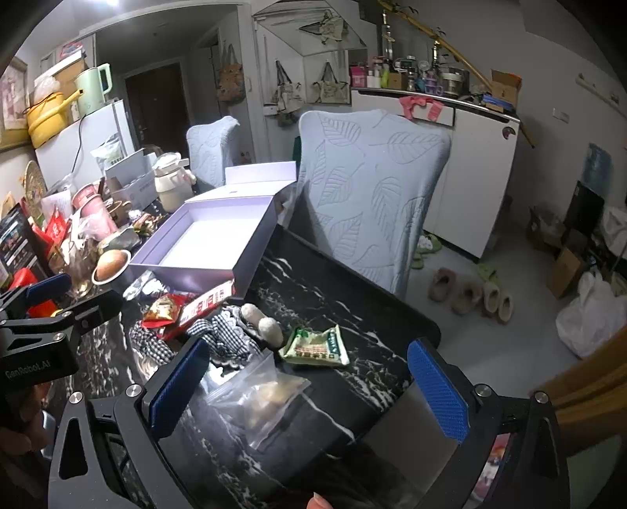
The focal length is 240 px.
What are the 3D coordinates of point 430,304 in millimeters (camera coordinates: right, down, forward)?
(665, 205, 1191)

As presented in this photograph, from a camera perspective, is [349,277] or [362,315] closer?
[362,315]

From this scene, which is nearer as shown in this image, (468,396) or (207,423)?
(468,396)

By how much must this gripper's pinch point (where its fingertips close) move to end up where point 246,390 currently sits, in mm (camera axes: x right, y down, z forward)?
(-60, 79, 70)

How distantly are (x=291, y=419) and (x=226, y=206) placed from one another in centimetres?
43.3

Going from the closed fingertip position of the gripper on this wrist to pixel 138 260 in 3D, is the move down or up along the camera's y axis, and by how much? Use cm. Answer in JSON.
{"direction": "up", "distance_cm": 5.0}

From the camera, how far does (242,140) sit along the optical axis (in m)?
2.124

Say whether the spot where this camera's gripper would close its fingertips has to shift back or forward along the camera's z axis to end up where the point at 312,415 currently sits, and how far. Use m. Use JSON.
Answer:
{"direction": "forward", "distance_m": 0.086}

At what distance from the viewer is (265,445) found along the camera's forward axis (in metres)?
0.191

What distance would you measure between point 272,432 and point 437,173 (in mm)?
533

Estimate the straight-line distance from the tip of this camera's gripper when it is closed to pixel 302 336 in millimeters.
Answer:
142

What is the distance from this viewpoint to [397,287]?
57.9 centimetres

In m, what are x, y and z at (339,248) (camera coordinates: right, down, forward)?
(0.083, -0.050, 0.648)

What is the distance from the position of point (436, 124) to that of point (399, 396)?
57.66 inches

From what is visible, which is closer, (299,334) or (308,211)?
(299,334)

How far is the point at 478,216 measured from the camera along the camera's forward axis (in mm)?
1223

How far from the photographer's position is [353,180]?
591mm

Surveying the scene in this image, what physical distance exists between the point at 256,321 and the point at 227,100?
2468 millimetres

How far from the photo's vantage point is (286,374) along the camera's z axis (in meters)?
0.254

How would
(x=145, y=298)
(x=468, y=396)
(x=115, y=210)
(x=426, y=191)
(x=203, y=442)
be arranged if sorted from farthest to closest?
(x=115, y=210) > (x=426, y=191) > (x=145, y=298) > (x=203, y=442) > (x=468, y=396)

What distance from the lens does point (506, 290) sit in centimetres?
115.8

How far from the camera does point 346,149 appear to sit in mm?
587

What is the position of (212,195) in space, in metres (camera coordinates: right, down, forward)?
(-0.228, -0.170, 0.520)

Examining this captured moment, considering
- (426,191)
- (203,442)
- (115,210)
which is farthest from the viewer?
(115,210)

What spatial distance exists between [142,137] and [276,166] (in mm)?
3587

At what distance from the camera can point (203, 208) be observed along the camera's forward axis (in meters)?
0.502

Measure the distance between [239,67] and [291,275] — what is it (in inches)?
89.42
